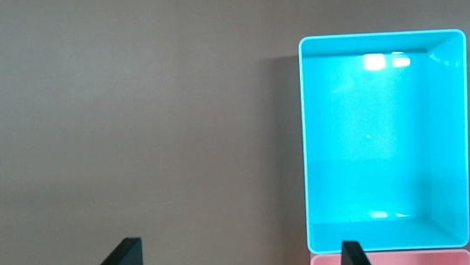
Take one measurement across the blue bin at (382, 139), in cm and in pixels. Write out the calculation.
True span ≈ 24.8 cm
Edges: (304, 144), (466, 137)
Apparent span = √((466 - 304)² + (144 - 137)²) = 162 px
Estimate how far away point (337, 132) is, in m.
0.593
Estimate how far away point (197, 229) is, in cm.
60.5
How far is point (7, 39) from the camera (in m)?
0.592
